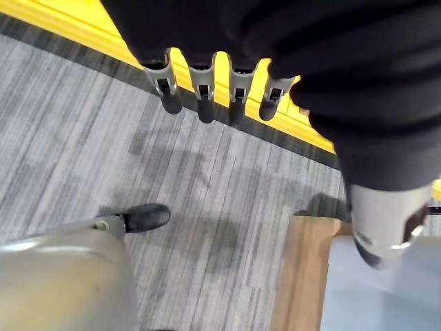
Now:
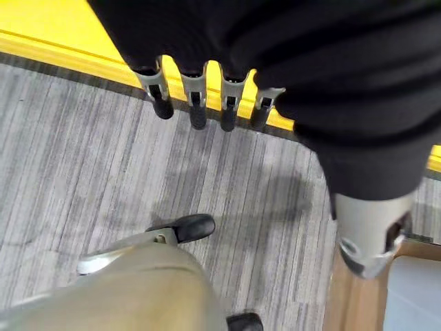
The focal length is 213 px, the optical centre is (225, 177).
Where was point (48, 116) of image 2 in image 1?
[4, 77]
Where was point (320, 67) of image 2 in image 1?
on the gripper
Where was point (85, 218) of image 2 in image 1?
[30, 189]
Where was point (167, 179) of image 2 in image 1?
[129, 157]
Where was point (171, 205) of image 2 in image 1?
[130, 185]
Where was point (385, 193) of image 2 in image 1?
on the gripper
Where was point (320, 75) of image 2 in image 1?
on the gripper
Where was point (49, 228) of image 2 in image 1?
out of view
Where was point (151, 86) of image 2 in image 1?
on the gripper
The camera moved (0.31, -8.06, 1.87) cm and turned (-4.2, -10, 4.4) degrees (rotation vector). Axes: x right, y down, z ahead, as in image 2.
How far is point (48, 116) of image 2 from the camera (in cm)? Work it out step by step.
In image 1: (4, 77)
Lens distortion: small
With the camera's turn undone = (4, 77) rotated by (4.2, 10, -4.4) degrees = (58, 88)
Parallax in y = 88 - 116 = -28 px
Pixels from centre = 88 - 177 = -89 px
Depth = (focal length · move down - pixels from centre · move ahead) / parallax = (213 · (-8.06) - (-89) · 1.87) / (-28) = (-1716.78 - (-166.43)) / (-28) = -1550.35 / (-28) = 55.4 cm
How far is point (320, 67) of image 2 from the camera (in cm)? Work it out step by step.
In image 1: it moves with the camera, so can't triangulate
Depth by eye ≈ 4.9 cm
